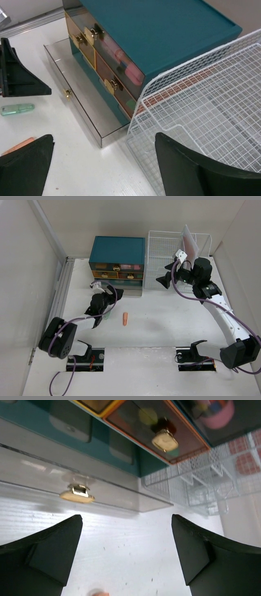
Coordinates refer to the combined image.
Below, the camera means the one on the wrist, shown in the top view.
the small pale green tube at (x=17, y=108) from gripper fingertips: 0.421 m
